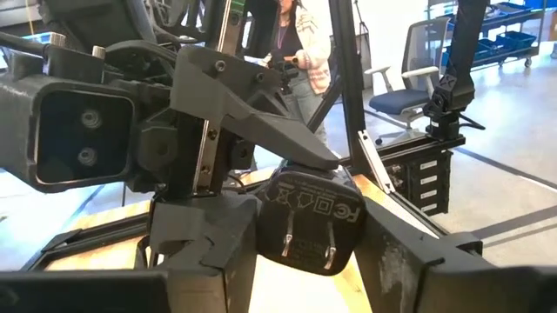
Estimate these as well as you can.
**Give your best guess for how wide the black plug adapter at (310, 216) is. Measure in centimeters. A rough figure will do.**
3

